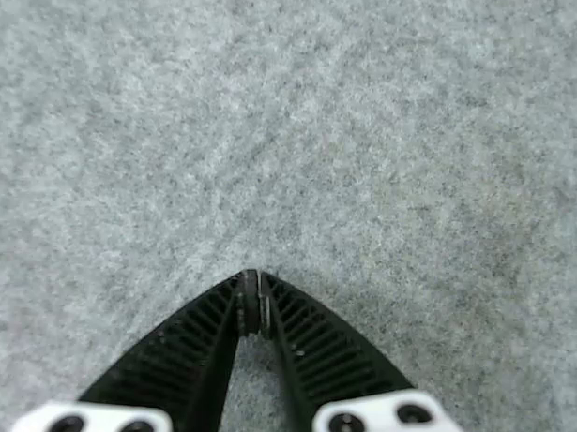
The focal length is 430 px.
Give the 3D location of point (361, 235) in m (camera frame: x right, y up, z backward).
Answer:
(0.023, -0.006, -0.133)

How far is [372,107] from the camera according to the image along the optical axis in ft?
0.440

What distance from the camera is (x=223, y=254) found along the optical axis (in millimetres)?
129

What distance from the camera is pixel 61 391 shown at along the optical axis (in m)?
0.119

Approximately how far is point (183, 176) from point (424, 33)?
0.295ft

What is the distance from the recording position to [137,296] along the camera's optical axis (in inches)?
4.89

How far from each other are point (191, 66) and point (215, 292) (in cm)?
7.1

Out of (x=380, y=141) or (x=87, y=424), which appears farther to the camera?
(x=380, y=141)

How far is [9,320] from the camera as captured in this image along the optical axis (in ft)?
0.390

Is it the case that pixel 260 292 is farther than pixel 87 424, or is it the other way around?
pixel 260 292

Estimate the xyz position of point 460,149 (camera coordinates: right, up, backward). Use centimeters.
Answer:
(5.5, 2.1, -13.8)

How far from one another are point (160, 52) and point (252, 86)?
0.030m

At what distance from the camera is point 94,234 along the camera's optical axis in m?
0.124

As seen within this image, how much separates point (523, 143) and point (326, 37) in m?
0.072

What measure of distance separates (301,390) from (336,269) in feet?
0.180

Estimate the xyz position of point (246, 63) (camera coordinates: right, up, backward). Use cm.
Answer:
(-1.3, 4.8, -13.4)

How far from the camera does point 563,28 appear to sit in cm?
14.3

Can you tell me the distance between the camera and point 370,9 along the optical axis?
0.454 ft

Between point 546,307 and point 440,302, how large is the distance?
0.112ft

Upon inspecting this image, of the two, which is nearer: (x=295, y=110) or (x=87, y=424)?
(x=87, y=424)

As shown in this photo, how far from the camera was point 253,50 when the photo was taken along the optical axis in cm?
13.4
